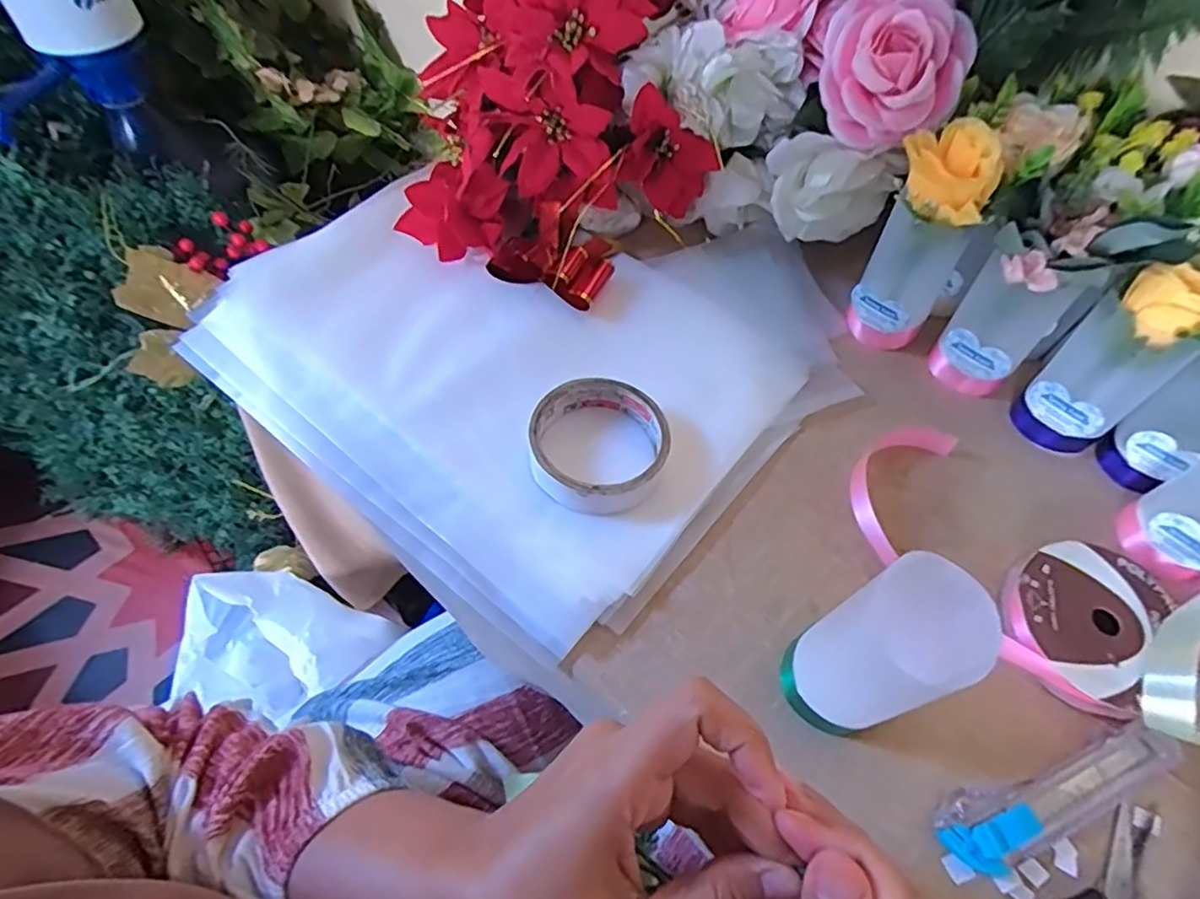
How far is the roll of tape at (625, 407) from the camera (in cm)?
39.9
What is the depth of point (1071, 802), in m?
0.315
